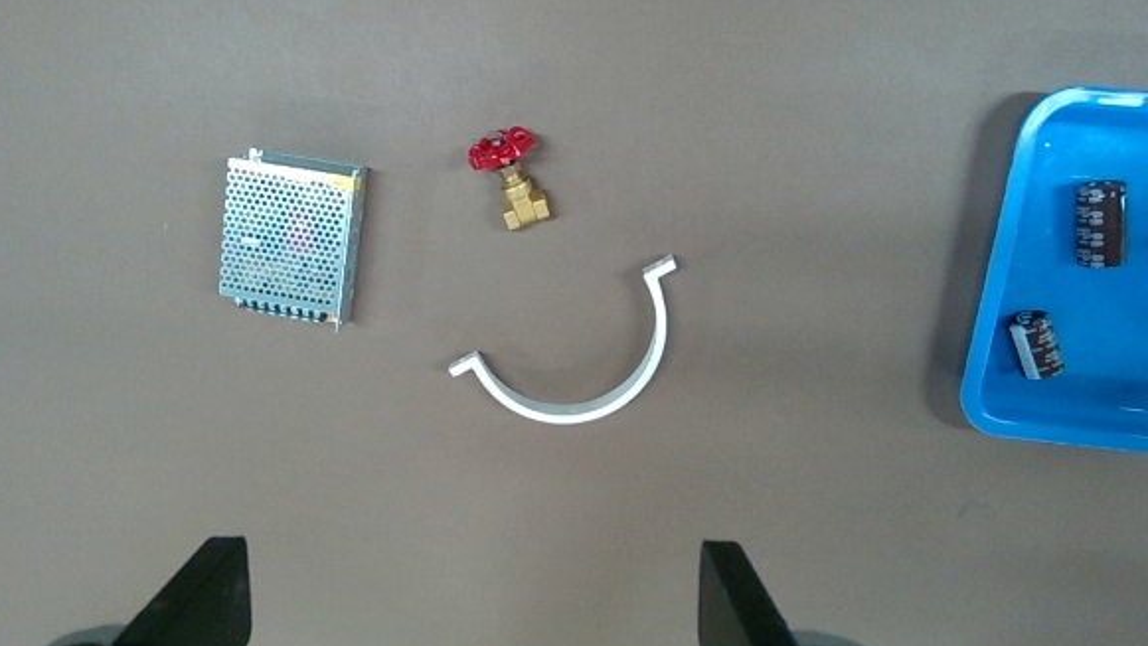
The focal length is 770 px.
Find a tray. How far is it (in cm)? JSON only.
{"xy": [1083, 135], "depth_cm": 56.7}
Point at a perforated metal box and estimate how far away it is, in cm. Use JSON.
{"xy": [293, 206], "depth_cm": 58.9}
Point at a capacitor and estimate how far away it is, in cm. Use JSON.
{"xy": [1032, 328], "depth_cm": 57.2}
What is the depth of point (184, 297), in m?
0.647
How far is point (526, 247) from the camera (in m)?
0.617
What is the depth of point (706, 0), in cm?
56.8
